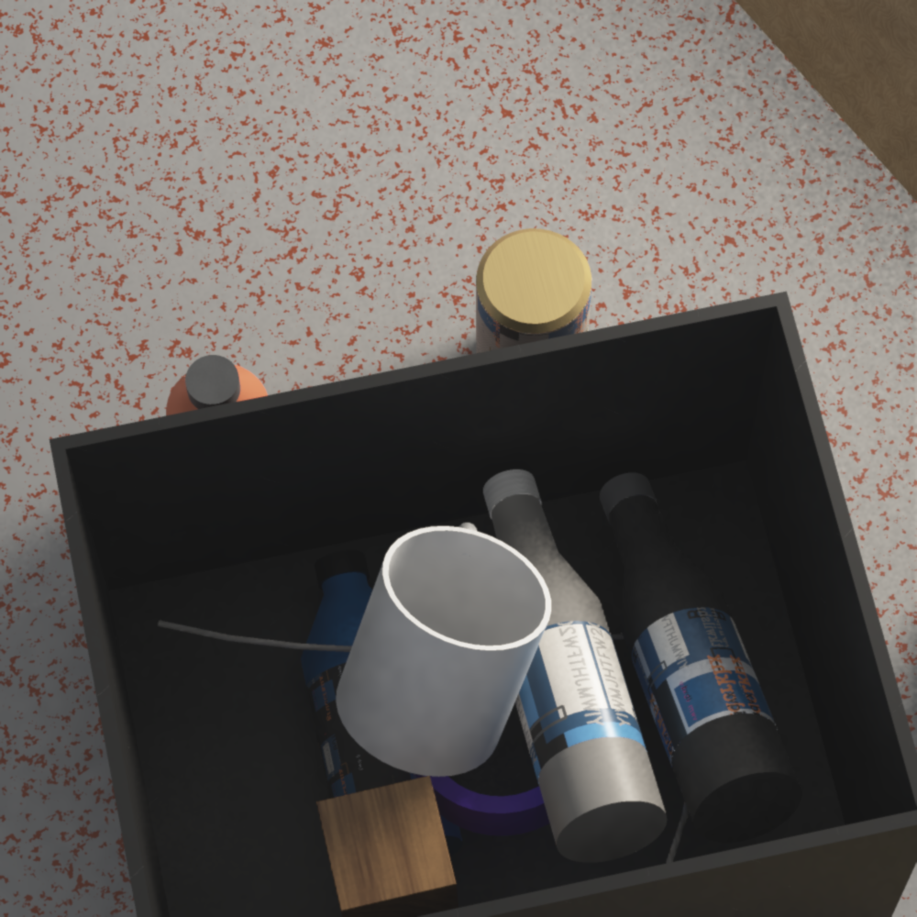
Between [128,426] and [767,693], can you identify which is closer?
[128,426]

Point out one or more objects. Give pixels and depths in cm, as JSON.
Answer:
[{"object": "cube", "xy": [389, 851], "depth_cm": 173.7}, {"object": "bottle", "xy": [577, 700], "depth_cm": 174.7}]

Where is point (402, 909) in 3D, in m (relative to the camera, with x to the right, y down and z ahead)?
(-0.030, 0.238, 1.745)

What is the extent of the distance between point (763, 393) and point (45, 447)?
435 mm

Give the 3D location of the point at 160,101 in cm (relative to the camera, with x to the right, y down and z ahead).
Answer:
(-18.6, -22.3, 206.0)

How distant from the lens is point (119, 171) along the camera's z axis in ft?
6.699

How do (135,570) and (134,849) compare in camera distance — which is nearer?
(134,849)

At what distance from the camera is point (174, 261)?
2018 mm

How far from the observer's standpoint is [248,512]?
186.9 cm

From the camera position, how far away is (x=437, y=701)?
1.717 meters

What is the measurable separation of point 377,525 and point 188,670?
139mm

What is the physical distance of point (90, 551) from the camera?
178.7cm

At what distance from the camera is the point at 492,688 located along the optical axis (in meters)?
1.719

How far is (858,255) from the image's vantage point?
2.017m

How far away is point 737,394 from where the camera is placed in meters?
1.865

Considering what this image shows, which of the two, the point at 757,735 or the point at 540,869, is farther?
the point at 540,869

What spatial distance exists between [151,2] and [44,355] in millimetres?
251

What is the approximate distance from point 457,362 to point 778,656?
11.79 inches
